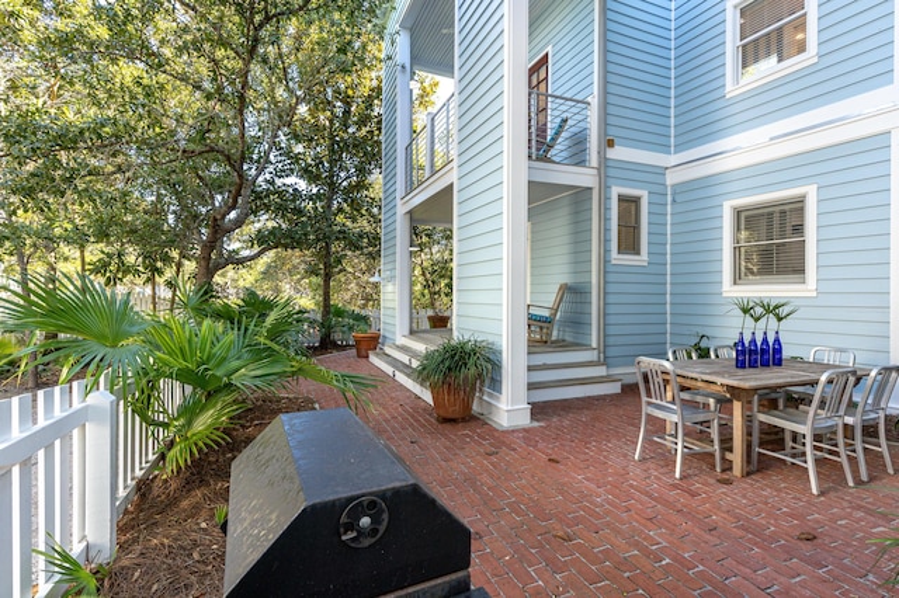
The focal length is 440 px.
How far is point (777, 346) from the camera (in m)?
4.207
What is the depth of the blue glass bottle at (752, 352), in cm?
410.9
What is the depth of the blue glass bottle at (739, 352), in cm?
407.0
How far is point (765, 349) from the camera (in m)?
4.164
